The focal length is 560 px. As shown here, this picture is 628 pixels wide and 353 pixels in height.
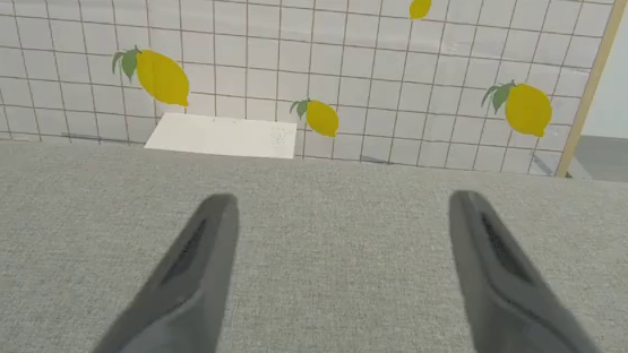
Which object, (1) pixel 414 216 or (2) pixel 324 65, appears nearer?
(1) pixel 414 216

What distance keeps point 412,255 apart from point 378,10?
59.9 cm

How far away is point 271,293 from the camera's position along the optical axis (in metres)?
0.281

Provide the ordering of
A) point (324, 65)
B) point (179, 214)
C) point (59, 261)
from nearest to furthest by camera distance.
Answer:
point (59, 261) < point (179, 214) < point (324, 65)

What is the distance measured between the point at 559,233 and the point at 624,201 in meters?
0.079

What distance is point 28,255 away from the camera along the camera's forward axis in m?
0.299

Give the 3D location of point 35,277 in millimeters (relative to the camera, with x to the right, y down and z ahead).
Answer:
(-141, 51, 283)

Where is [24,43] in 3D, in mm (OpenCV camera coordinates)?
(-455, -210, 875)

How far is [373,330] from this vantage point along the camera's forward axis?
0.262m

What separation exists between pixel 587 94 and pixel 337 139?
1.358ft

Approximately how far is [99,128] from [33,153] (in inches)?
22.89

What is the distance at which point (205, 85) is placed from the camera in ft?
2.971

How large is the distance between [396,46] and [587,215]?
548mm

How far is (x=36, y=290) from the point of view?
27.6 cm

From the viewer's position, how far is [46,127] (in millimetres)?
946

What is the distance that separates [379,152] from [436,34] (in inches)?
8.53

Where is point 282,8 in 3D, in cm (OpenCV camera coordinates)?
(-4.7, -25.3, 83.6)

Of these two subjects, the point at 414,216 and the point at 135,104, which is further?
the point at 135,104

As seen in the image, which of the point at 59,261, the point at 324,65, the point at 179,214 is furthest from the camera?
the point at 324,65

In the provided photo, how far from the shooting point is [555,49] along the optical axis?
0.858 metres

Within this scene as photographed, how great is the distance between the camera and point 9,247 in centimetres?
30.4

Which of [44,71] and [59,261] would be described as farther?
[44,71]

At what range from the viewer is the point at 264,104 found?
921mm
